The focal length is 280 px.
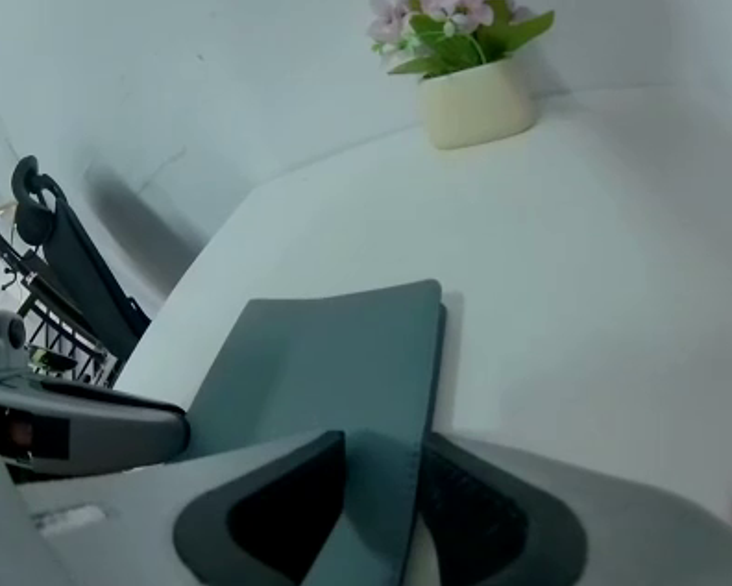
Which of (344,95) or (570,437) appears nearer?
(570,437)

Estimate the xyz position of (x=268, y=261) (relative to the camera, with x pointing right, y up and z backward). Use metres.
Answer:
(-0.104, 0.033, -0.290)

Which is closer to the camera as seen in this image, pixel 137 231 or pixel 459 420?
pixel 459 420

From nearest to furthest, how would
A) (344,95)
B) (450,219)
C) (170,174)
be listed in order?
(450,219) → (344,95) → (170,174)

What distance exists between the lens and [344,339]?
0.15 meters

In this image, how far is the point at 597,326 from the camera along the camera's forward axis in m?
0.11

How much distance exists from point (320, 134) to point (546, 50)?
1.215 feet

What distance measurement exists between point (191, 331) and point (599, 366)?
335 mm

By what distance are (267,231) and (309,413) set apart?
27.4cm

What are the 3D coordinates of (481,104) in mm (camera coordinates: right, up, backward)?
(117, 194, -241)

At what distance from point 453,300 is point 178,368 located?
254mm

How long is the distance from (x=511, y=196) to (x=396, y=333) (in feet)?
0.49

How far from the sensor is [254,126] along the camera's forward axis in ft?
1.48

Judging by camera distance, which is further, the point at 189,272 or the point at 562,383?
the point at 189,272

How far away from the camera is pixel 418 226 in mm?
220

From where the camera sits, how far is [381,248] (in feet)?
0.72

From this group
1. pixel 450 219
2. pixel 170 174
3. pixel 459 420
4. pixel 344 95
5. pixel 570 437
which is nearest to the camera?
pixel 570 437

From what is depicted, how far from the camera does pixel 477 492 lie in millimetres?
63

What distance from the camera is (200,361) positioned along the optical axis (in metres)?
0.23

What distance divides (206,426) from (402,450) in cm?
12.4

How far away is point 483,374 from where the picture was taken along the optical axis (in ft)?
0.41

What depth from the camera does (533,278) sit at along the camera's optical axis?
5.71 inches

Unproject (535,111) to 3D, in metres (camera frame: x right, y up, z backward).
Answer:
(0.211, 0.230, -0.282)
